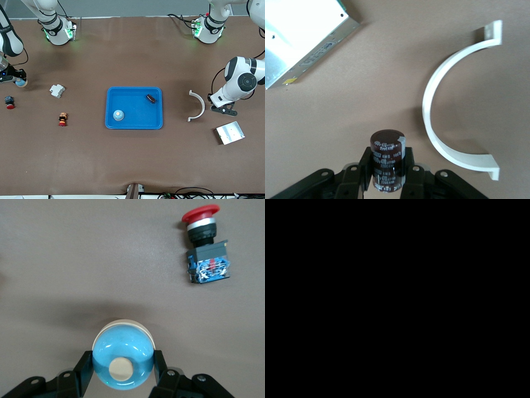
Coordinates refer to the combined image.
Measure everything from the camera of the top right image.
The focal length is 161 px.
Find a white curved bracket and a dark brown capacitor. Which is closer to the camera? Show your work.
White curved bracket: at (427, 104), depth ≈ 19.0 cm
Dark brown capacitor: at (387, 159), depth ≈ 12.6 cm
Compare the depths: 12.6 < 19.0
Answer: dark brown capacitor
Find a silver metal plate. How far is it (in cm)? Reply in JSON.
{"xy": [300, 39], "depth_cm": 16.8}
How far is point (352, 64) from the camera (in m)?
0.209
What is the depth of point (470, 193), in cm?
9.1
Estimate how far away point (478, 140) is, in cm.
22.6
